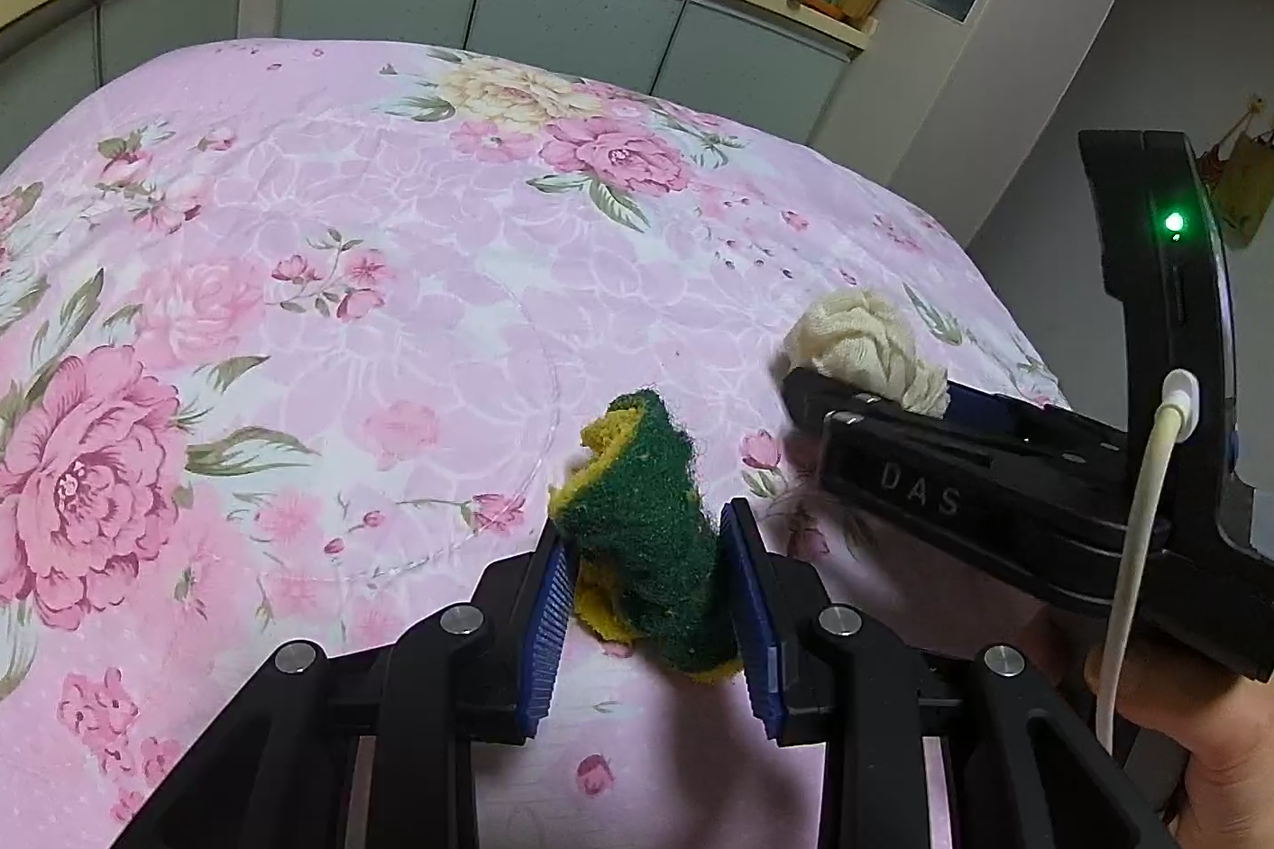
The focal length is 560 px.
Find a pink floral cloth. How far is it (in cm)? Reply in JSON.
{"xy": [271, 346], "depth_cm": 13.2}
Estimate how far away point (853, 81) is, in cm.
96.4
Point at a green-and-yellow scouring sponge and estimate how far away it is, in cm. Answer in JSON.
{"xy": [652, 578], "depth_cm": 9.9}
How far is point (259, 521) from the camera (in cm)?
10.3
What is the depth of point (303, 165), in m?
0.18
